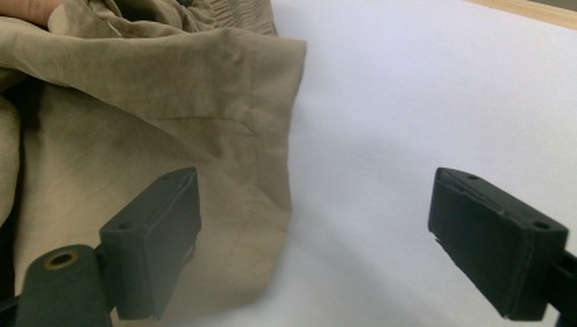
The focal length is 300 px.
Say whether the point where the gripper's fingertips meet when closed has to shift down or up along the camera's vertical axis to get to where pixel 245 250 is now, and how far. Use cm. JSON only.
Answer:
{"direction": "down", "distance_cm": 3.2}

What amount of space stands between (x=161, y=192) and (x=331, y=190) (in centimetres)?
10.2

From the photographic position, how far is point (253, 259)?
0.13 m

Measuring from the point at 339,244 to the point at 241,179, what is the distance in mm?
64

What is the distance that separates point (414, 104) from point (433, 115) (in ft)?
0.05

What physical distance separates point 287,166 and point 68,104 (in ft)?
0.51

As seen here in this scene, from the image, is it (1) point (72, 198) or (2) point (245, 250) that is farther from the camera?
(1) point (72, 198)

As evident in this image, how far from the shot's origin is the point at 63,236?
13.8cm

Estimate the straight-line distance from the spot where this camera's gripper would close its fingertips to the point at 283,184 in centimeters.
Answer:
5.0

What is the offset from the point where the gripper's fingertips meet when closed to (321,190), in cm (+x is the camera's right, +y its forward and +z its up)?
(1.0, 5.2, -0.8)

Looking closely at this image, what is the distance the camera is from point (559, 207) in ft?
0.49

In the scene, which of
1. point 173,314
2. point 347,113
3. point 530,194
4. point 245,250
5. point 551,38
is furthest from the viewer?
point 551,38

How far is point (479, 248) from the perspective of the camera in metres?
0.08

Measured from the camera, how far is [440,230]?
3.58 inches

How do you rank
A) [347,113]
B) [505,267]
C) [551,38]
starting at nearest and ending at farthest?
1. [505,267]
2. [347,113]
3. [551,38]

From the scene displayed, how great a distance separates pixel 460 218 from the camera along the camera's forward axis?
3.23 inches

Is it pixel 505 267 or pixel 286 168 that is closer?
pixel 505 267

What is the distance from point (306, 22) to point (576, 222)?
0.25 m

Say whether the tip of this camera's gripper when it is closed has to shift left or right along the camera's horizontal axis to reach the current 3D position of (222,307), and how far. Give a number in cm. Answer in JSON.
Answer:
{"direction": "left", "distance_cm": 3.4}

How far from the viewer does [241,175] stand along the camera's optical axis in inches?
6.58

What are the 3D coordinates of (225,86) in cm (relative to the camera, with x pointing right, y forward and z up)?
(-3.6, 17.0, 4.4)

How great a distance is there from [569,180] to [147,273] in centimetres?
20.9

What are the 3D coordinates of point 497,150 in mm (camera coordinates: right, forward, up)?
(126, 177, 8)

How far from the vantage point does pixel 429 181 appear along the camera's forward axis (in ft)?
0.54

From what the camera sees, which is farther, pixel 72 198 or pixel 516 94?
pixel 516 94

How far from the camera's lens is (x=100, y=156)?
0.17 m

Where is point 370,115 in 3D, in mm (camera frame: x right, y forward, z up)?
(56, 202, 33)
